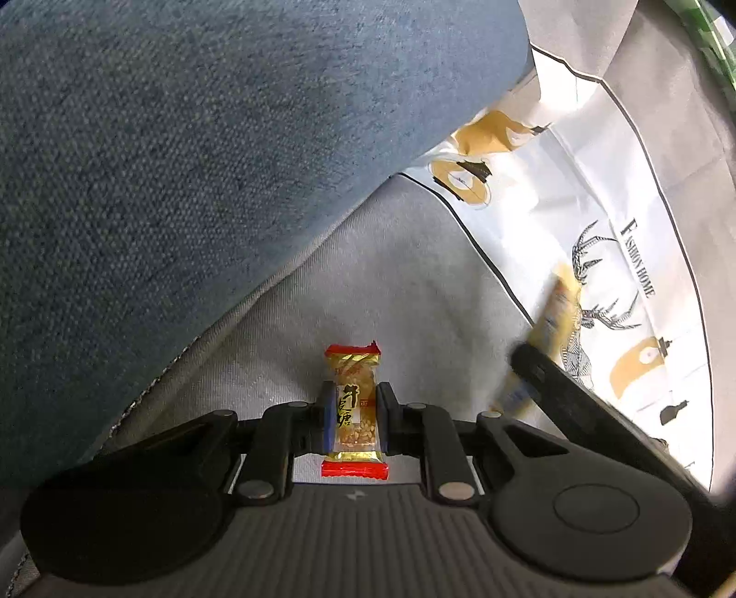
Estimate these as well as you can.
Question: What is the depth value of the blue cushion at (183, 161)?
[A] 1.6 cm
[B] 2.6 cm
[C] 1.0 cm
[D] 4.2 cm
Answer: D

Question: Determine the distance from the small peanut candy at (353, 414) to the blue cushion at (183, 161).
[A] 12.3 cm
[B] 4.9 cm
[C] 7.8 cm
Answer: A

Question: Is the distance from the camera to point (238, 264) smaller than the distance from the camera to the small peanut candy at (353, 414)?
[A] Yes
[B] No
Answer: A

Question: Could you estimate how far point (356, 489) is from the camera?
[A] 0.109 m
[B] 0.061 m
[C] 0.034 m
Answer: B

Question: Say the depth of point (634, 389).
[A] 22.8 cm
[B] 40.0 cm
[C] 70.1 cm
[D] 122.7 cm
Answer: B

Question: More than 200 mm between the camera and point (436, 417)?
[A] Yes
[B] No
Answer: B

